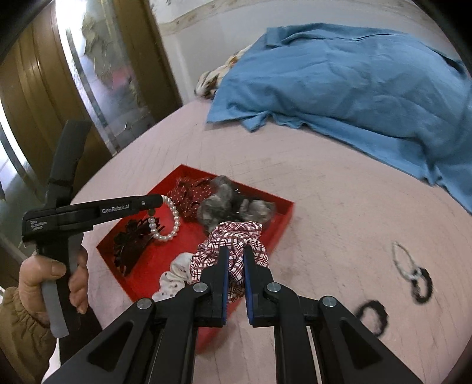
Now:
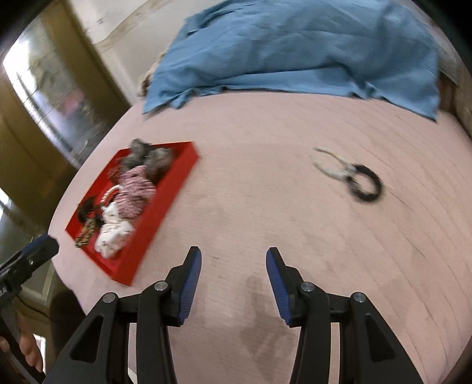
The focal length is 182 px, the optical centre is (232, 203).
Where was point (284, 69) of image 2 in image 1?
[370, 129]
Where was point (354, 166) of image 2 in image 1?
[420, 269]
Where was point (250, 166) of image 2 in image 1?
[344, 249]
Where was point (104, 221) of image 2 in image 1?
[163, 268]
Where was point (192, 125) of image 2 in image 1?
[275, 164]
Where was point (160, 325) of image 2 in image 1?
on the gripper
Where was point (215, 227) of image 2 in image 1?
hidden
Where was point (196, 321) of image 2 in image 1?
out of view
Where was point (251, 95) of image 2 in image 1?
[336, 147]
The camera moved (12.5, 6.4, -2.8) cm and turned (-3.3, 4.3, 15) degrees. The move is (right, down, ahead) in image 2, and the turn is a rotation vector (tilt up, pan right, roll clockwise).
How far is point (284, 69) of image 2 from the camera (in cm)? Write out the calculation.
Same point in image 1: (370, 129)
Lens distortion: too large to triangulate
Depth by eye ≈ 37.0 cm
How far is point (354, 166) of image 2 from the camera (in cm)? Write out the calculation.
Same point in image 1: (420, 269)
Lens distortion: too large to triangulate
Depth by eye ≈ 19.7 cm
